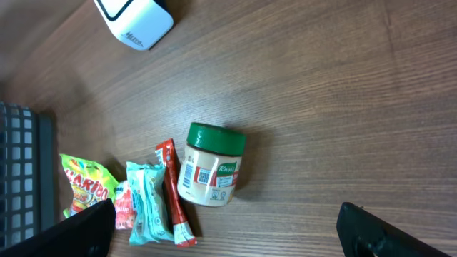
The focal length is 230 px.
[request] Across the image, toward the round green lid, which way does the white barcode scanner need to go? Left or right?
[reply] Right.
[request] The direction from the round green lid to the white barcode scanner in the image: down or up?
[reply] Up.
